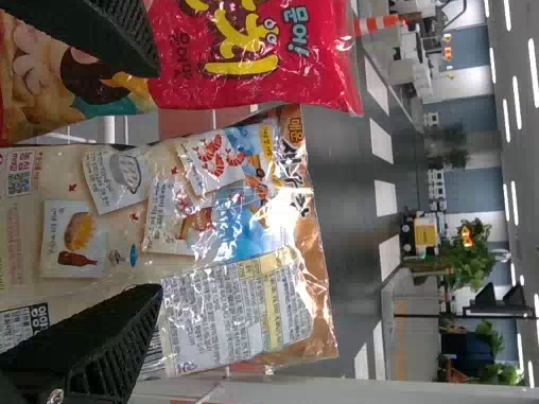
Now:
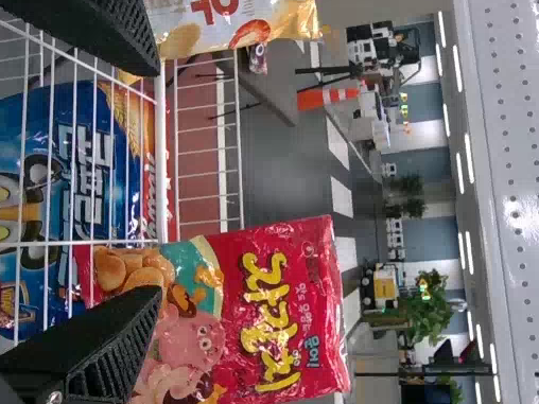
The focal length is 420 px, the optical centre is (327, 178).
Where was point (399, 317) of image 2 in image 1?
[440, 263]
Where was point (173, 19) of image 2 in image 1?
out of view
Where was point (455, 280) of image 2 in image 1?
[499, 232]
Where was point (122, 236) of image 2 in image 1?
out of view
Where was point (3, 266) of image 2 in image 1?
out of view
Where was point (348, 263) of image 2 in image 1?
[387, 207]
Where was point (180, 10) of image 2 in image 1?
out of view
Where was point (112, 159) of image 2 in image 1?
out of view
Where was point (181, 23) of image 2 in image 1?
out of view
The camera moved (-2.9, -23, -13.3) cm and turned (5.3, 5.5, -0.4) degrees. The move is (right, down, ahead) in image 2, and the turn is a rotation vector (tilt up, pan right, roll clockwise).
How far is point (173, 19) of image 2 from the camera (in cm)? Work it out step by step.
Same point in image 1: out of view, so can't triangulate
Estimated depth ≈ 41.0 cm
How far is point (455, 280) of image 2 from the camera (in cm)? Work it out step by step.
Same point in image 1: (499, 232)
Lens distortion: small
With the camera's turn undone = (499, 232) rotated by (-5.3, -5.5, 0.4) degrees = (455, 271)
Disparity in y = 271 − 280 = -9 px, too small to triangulate
Estimated depth ≈ 748.4 cm
